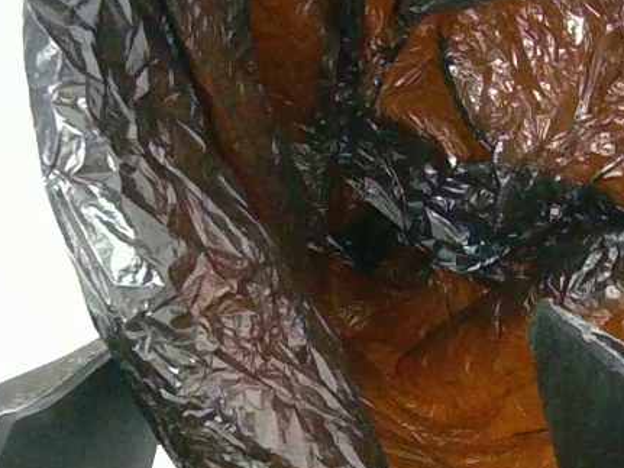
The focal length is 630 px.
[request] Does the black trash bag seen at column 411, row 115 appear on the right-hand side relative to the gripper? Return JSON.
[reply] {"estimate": true}
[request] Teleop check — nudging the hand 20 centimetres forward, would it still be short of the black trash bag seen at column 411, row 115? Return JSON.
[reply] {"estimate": false}
